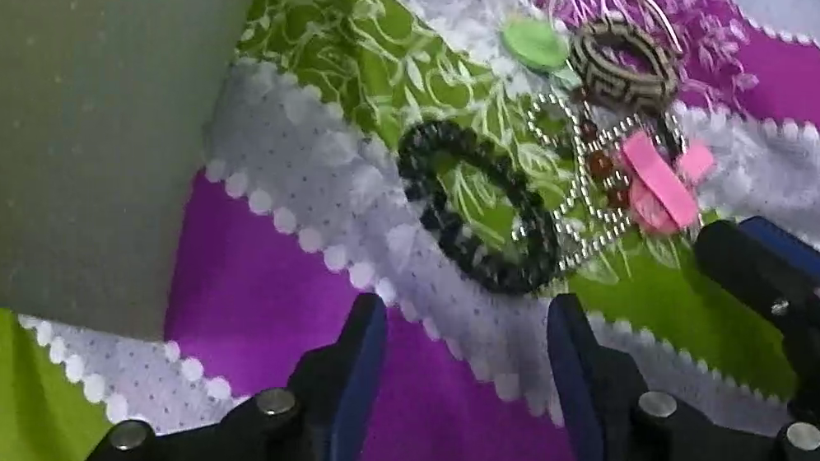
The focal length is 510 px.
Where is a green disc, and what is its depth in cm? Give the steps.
Pixel: (533, 44)
Opposite edges: (507, 21), (564, 67)
Size in the image = √((564 - 507)² + (67 - 21)²) = 73 px
Actual size ≈ 2.6 cm
Distance = focal length · actual size / size in the image = 510 · 2.6 / 73 = 18.2 cm
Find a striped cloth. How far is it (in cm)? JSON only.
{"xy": [760, 81], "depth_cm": 16.7}
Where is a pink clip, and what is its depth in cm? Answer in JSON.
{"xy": [661, 180], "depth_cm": 15.2}
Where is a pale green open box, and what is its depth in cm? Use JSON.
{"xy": [60, 48], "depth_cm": 5.5}
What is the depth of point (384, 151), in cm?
14.1
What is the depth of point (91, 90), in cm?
6.7
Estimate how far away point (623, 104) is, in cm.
16.4
